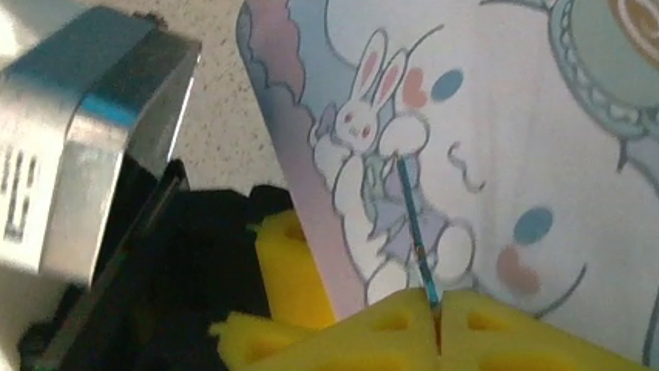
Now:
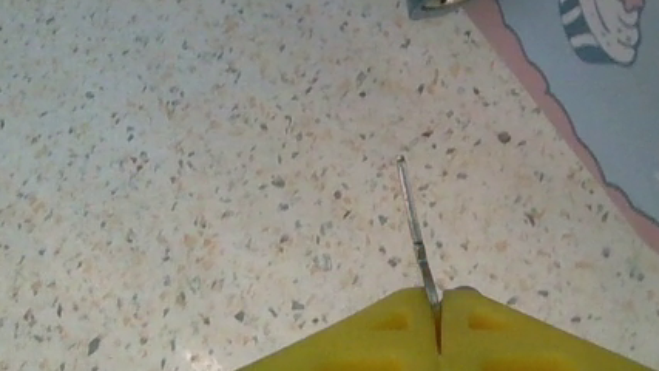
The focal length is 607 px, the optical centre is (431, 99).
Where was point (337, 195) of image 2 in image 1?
out of view
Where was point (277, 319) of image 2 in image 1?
out of view
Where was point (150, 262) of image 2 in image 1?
out of view
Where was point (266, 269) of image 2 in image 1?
out of view
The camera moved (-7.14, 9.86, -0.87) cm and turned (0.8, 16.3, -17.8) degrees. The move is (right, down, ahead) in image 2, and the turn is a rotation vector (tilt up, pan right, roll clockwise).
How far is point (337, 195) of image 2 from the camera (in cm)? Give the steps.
Same point in image 1: out of view, so can't triangulate
Estimated depth ≈ 18.0 cm
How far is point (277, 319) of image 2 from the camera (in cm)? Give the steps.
Same point in image 1: out of view, so can't triangulate
Estimated depth ≈ 16.9 cm
